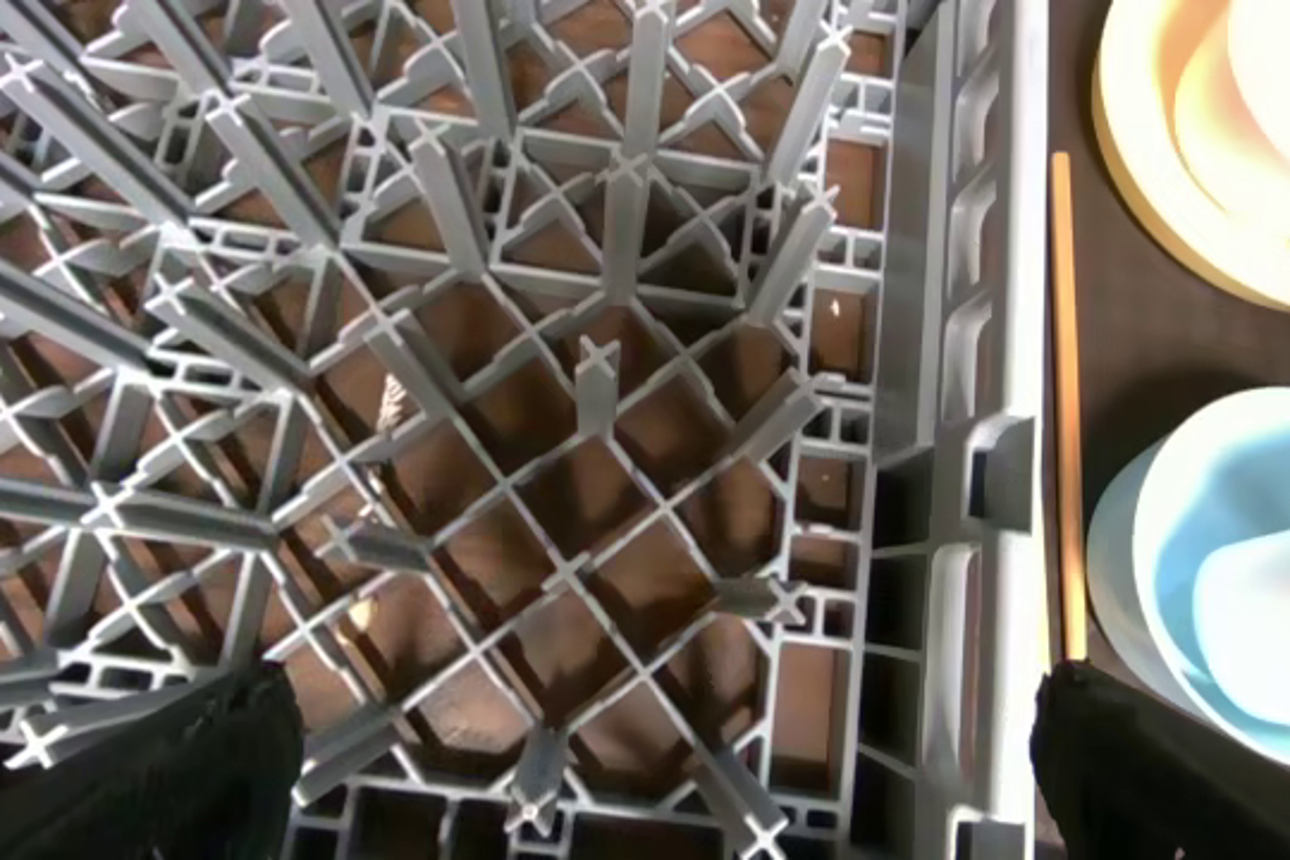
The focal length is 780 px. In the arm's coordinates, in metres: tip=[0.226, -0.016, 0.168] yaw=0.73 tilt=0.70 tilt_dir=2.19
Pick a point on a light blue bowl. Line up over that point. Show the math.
Light blue bowl: pixel (1284, 462)
Where the gripper would land: (608, 647)
Error right in the picture ≈ 0.234 m
Error up in the picture ≈ 0.065 m
Picture right, in the arm's axes = (cos(yaw), sin(yaw)) = (cos(0.73), sin(0.73)) = (0.745, 0.667)
Picture up, in the arm's axes = (-sin(yaw), cos(yaw)) = (-0.667, 0.745)
Move = error right * picture right + error up * picture up = 0.234 * (0.745, 0.667) + 0.065 * (-0.667, 0.745) = (0.131, 0.205) m
Target = tip + move = (0.226, -0.016) + (0.131, 0.205) = (0.357, 0.189) m
Distance to move = sqrt(0.131^2 + 0.205^2) = 0.243 m
Lined up before moving (within 0.02 m)? 0.243 >= 0.02, so no
